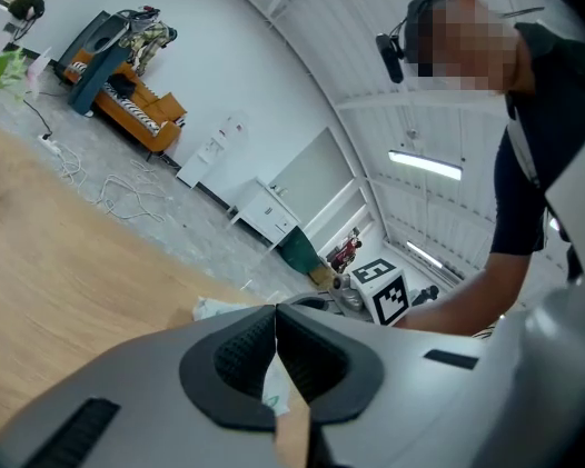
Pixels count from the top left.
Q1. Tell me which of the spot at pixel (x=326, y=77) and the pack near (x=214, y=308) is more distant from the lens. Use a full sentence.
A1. Of the spot at pixel (x=326, y=77) and the pack near (x=214, y=308), the more remote from the camera is the spot at pixel (x=326, y=77).

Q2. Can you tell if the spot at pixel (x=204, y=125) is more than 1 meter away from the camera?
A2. yes

